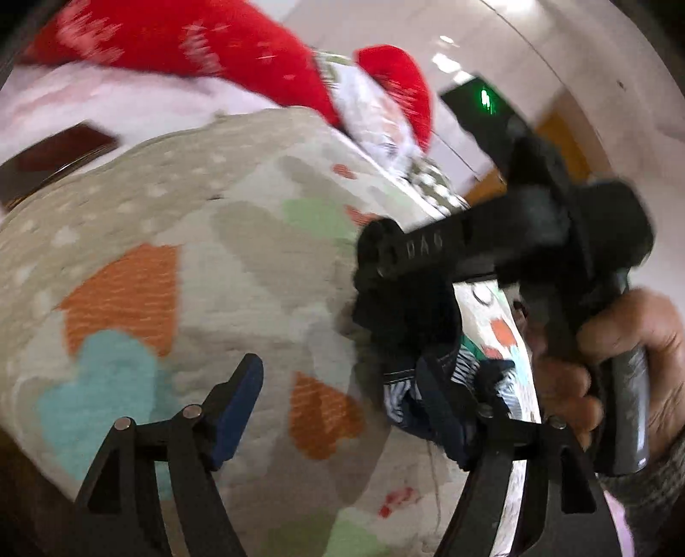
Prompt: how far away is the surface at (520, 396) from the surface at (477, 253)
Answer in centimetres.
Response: 44.8 centimetres

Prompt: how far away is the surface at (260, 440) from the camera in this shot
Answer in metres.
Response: 0.116 metres

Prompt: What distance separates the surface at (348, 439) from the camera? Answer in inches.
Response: 5.8 inches

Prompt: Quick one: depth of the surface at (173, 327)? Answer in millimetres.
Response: 122 millimetres

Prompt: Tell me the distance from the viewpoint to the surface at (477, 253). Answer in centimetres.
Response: 8.0 centimetres

